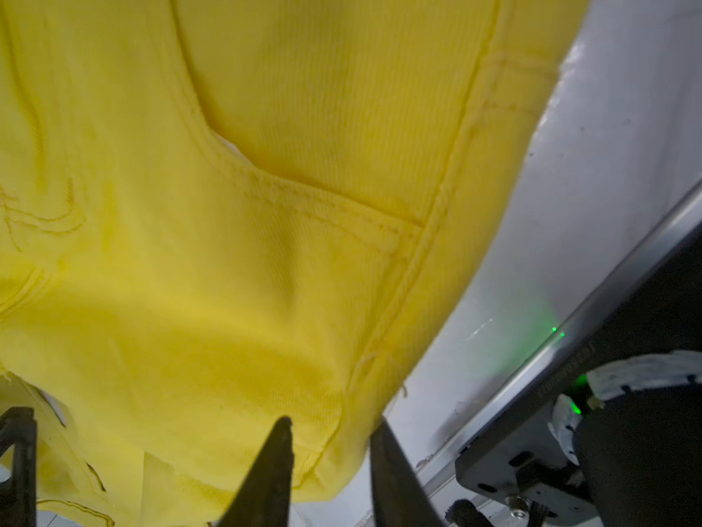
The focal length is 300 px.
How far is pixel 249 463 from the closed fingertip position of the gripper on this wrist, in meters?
0.09

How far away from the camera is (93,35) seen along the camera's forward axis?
0.304 ft

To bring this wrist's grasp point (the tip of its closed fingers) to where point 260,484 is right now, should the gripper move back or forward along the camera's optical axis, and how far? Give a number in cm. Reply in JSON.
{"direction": "back", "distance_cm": 2.9}

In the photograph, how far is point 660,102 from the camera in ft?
0.27

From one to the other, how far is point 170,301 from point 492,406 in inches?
6.62

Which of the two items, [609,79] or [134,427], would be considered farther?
[134,427]

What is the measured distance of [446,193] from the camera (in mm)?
95

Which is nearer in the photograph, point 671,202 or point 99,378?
point 671,202

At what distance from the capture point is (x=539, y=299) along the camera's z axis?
11.9 cm

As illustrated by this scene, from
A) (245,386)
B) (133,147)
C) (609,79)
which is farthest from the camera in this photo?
(245,386)

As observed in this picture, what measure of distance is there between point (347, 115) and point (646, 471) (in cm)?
13.1

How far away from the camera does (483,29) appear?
78mm

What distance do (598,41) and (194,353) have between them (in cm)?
18.5

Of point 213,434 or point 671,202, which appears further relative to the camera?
point 213,434

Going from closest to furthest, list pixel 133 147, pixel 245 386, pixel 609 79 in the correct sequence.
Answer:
pixel 609 79
pixel 133 147
pixel 245 386

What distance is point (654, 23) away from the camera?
7.5 centimetres

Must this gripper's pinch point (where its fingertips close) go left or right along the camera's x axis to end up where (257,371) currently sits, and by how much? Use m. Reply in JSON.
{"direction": "left", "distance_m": 0.037}

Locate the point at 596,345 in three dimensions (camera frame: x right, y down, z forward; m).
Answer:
(0.087, 0.028, 0.113)

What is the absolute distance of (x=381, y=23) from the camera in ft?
0.26

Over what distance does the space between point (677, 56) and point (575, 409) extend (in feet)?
0.35

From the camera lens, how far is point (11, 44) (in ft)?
0.33

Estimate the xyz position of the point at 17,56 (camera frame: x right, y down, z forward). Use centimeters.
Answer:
(-12.8, -7.5, 10.3)

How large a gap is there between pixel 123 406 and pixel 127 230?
0.10 m

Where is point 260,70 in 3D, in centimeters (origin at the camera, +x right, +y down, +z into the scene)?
(-2.9, -5.7, 9.0)

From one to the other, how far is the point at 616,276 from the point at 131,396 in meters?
0.23

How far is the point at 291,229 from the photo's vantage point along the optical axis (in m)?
0.11

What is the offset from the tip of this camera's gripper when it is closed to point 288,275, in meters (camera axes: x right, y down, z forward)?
(-0.018, -0.045, 0.026)
